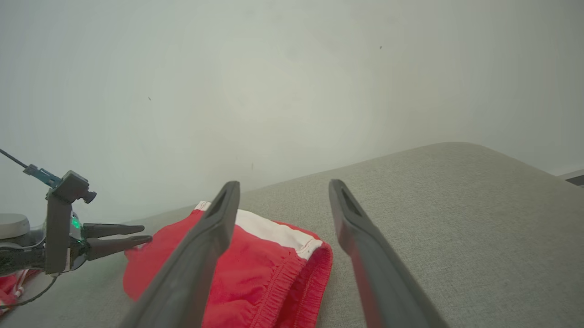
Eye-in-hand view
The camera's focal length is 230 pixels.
Compute the depth of point column 124, row 97 in camera coordinates.
0.559 meters.
How far away from the viewer does point column 250, row 311 sit?
0.179 meters.
Point column 392, row 110 is how far from the camera?
0.561 meters.
Determine whether point column 170, row 140 is positioned at a distance of less than 1 meter from the camera. Yes or no?
Yes.
